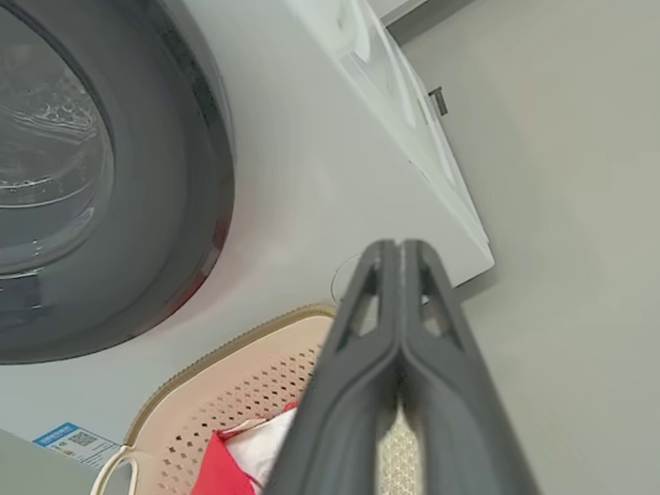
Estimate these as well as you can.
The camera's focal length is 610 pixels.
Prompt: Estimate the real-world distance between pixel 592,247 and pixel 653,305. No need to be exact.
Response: 9 centimetres

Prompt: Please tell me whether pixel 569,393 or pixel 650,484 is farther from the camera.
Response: pixel 569,393

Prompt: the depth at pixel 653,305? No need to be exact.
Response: 53 centimetres

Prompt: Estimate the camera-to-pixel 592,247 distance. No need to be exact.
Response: 60 centimetres

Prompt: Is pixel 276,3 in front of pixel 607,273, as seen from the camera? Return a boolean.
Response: true

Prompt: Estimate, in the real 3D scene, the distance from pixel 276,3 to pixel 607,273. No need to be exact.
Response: 40 centimetres

